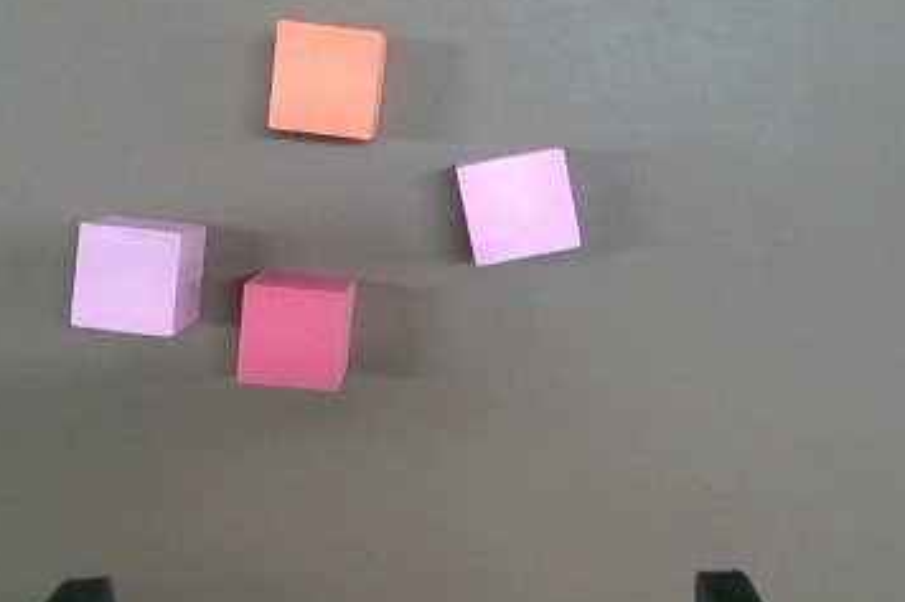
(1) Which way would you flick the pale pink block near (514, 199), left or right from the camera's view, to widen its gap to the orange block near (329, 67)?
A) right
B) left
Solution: A
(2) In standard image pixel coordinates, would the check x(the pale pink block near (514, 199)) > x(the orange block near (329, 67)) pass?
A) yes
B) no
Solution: A
